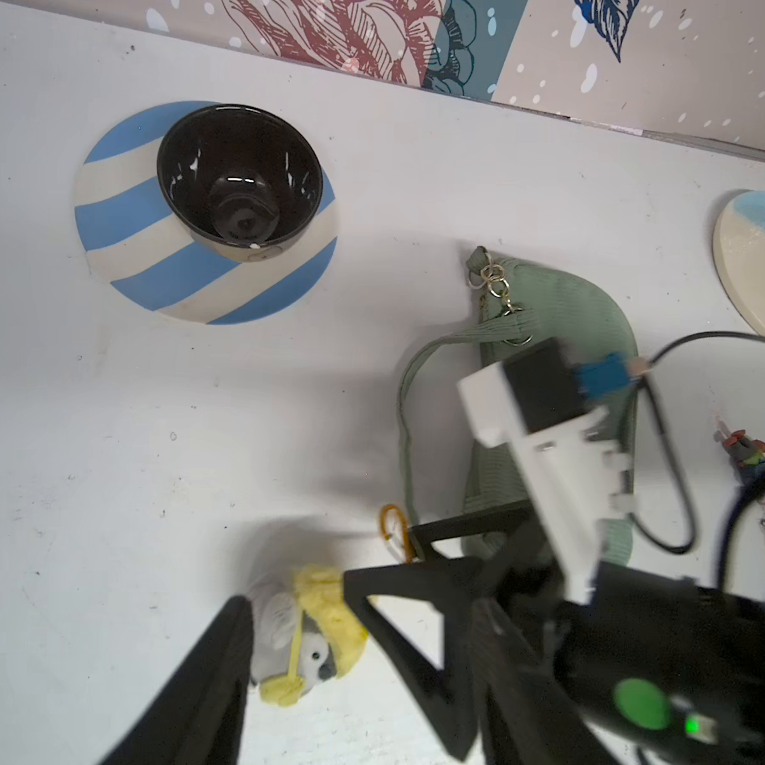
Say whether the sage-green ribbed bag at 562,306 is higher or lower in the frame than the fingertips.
Higher
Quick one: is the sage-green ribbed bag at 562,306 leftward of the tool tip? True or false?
False
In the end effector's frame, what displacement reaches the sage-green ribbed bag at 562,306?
19.1 cm to the right, 4.6 cm down and 33.8 cm forward
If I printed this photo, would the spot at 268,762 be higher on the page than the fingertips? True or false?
False
